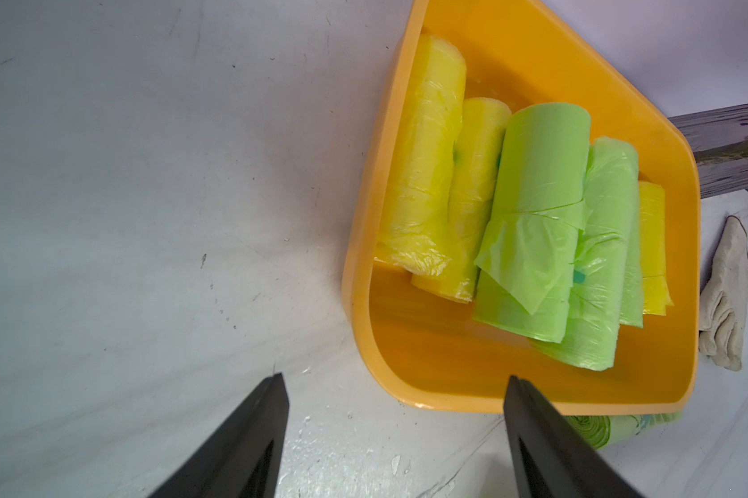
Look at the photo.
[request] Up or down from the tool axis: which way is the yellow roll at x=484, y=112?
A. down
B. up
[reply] B
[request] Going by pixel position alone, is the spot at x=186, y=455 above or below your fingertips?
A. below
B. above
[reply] A
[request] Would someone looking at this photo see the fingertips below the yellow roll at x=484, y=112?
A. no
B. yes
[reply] B
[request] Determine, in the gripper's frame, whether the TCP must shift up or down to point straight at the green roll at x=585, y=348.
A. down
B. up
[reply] A
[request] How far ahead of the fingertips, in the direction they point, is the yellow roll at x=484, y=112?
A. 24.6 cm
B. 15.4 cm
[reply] B
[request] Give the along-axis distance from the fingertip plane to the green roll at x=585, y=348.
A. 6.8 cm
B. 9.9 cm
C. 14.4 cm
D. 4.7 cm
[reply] A
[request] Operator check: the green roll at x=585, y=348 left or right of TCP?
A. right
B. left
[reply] A
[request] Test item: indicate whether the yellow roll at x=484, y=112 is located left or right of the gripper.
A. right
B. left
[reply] A
